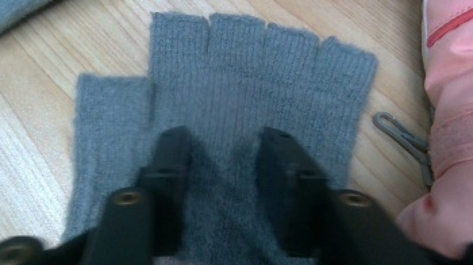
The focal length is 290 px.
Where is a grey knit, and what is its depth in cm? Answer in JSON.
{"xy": [243, 77], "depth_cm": 10.3}
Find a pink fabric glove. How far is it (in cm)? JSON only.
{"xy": [439, 219], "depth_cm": 7.6}
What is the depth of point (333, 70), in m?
0.104
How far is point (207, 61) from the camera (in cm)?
10.6
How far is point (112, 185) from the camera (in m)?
0.094
